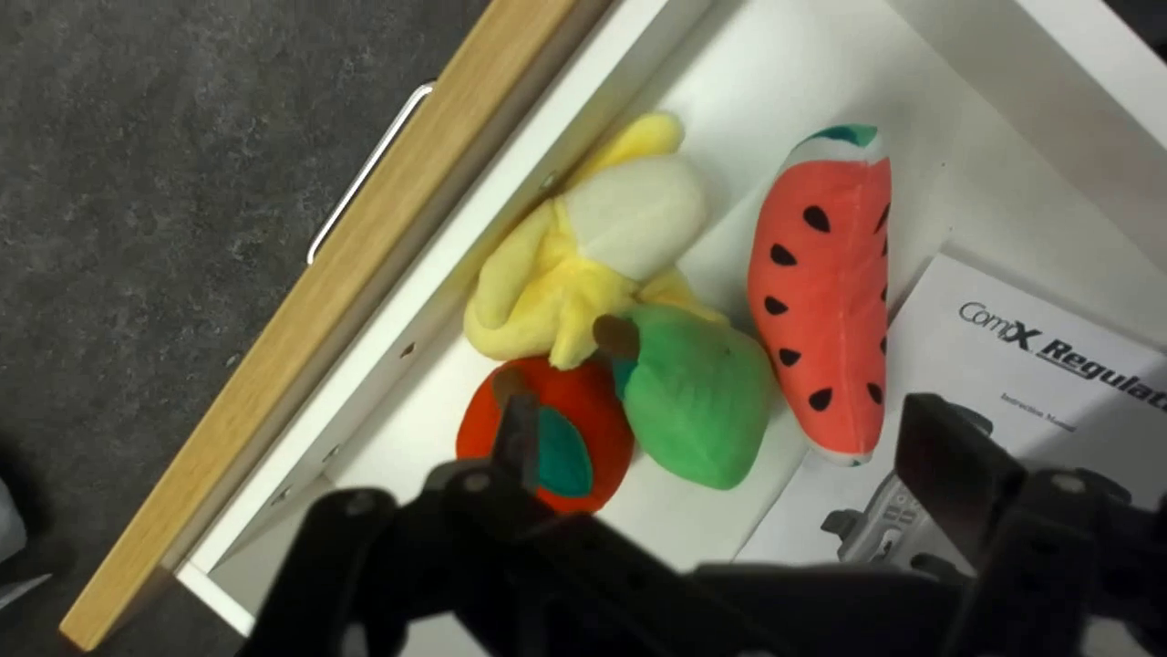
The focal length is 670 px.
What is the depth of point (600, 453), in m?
0.29
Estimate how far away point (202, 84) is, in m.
1.12
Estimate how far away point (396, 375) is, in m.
0.33
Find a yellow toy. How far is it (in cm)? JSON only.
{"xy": [581, 263], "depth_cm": 26.8}
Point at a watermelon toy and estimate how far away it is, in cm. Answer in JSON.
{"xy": [821, 235], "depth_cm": 24.0}
